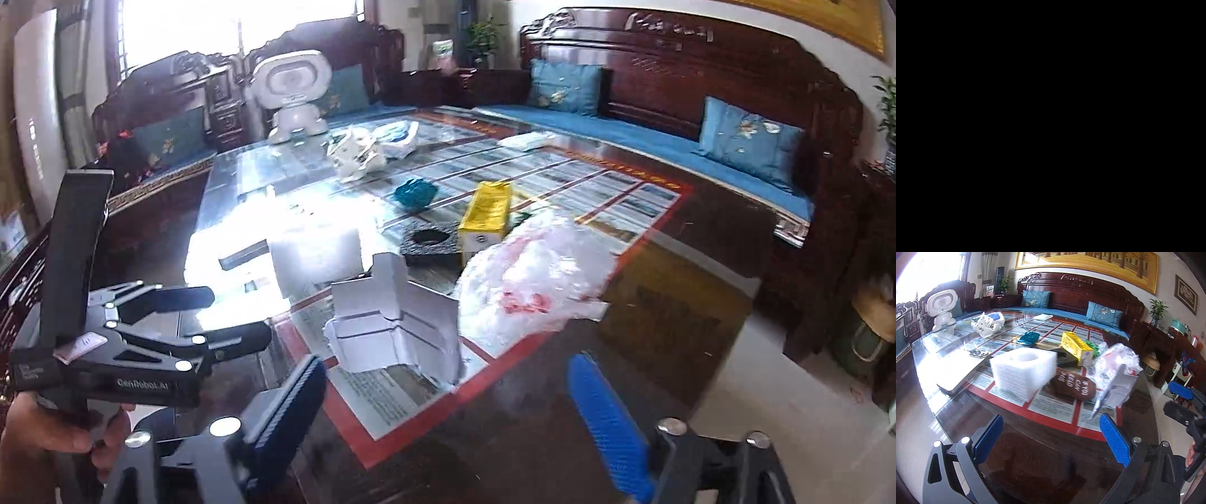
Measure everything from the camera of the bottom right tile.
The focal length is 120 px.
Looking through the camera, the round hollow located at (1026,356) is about 188 mm away.
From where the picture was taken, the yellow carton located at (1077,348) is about 282 mm away.
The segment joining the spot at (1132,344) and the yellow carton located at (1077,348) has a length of 1151 mm.
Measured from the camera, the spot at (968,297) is 1271 mm away.
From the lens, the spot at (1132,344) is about 1034 mm away.
